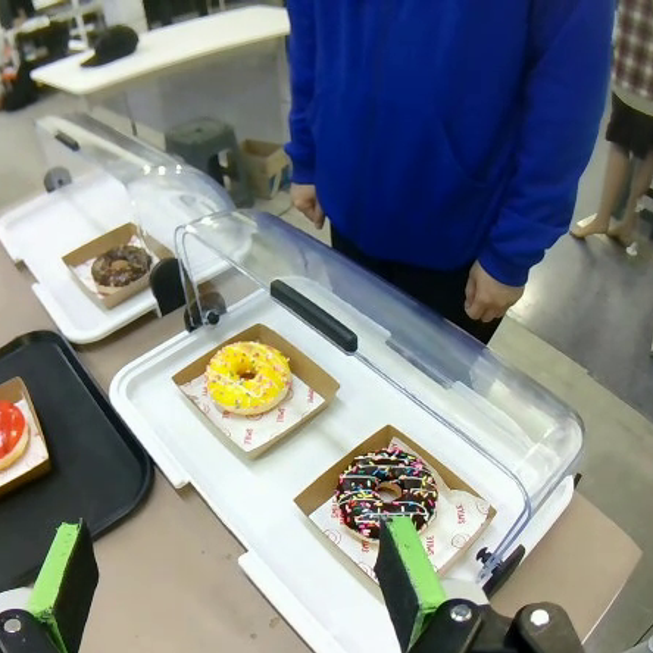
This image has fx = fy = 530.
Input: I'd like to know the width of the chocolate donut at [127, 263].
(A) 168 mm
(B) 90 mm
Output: (B) 90 mm
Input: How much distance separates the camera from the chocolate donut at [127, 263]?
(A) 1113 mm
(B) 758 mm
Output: (B) 758 mm
